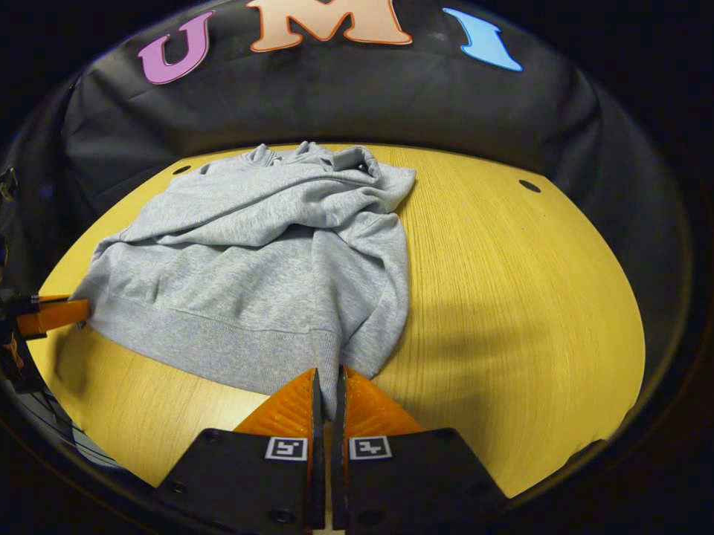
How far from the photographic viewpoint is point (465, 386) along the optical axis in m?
0.13

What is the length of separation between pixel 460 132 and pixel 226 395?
650 mm

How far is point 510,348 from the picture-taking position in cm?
14.6

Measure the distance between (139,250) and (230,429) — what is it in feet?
0.84

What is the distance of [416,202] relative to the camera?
0.29 meters

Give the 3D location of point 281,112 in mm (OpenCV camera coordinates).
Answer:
(-163, -419, 437)

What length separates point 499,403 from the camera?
11.6cm

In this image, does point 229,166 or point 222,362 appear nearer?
point 222,362

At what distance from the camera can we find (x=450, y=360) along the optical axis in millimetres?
143

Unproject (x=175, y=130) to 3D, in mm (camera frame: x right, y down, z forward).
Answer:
(-484, -448, 418)

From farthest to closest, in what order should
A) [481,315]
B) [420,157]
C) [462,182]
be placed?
[420,157] > [462,182] > [481,315]

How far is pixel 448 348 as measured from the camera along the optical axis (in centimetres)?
14.9

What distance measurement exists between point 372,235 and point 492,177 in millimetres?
342

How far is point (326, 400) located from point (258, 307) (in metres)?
0.10

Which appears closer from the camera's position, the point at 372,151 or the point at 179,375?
the point at 179,375

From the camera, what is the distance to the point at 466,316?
0.17 meters

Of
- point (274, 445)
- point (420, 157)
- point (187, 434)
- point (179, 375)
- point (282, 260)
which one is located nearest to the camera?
point (274, 445)

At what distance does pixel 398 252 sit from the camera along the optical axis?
205 mm

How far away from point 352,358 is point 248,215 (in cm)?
16.8

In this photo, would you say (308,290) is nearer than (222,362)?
No

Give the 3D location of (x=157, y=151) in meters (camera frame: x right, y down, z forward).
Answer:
(-0.588, -0.418, 0.456)

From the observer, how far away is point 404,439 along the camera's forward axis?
0.06 metres

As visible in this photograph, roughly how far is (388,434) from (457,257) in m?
0.18
